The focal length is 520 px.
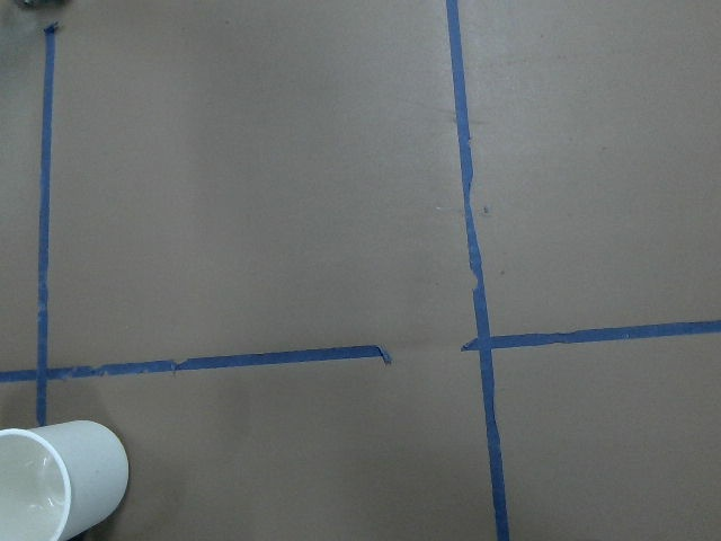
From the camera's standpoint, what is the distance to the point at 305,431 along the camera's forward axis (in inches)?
17.15

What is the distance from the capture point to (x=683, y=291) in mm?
417

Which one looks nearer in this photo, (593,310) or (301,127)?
(593,310)

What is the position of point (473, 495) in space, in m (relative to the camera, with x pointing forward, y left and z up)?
(0.412, -0.088, -0.179)

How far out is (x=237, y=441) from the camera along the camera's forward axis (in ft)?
1.45

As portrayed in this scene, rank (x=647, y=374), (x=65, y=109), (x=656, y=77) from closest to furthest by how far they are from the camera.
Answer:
(x=647, y=374), (x=656, y=77), (x=65, y=109)

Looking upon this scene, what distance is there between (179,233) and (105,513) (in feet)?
0.79

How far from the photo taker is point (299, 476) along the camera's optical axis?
431 mm

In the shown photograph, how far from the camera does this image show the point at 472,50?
0.47 metres

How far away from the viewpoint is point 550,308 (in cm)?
42.7

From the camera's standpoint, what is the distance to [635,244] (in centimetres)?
42.7

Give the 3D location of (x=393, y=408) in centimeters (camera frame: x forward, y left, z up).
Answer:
(43.0, -2.6, -11.5)

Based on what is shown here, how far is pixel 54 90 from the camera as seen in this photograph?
0.52m

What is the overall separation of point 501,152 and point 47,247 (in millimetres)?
427

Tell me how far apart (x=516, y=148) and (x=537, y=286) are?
0.12 m

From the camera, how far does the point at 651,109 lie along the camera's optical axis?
442 mm

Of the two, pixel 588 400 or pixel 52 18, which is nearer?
pixel 588 400

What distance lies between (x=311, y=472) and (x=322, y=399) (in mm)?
60

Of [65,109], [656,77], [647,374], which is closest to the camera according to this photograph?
[647,374]

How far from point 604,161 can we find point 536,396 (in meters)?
0.20

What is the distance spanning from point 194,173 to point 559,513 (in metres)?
0.42

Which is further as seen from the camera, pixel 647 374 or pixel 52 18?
pixel 52 18

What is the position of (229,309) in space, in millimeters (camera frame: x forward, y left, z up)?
(460, 117, -36)
